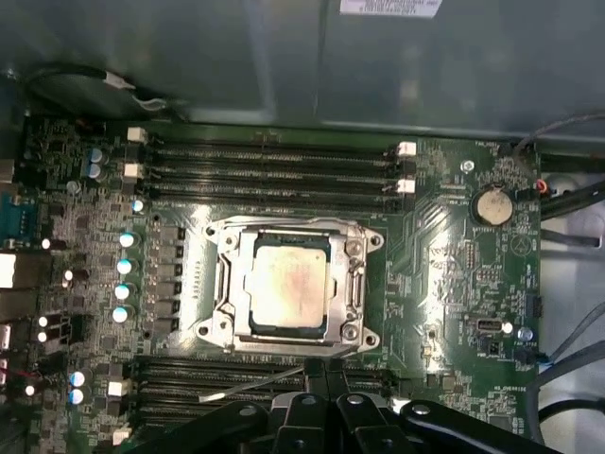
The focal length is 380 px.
1. Estimate how far from the lens the cpu cover is.
20.6 cm
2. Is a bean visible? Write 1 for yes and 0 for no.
0
3. Next: the spot at (128, 175) or the spot at (569, 216), which is closer to the camera?
The spot at (128, 175)
4. In this picture, how far from the camera is the spot at (30, 426)?
20.6 cm
5. What's the length of the vector from the spot at (313, 207) to the thin silvery lever at pixel (256, 383)?
10.3 cm
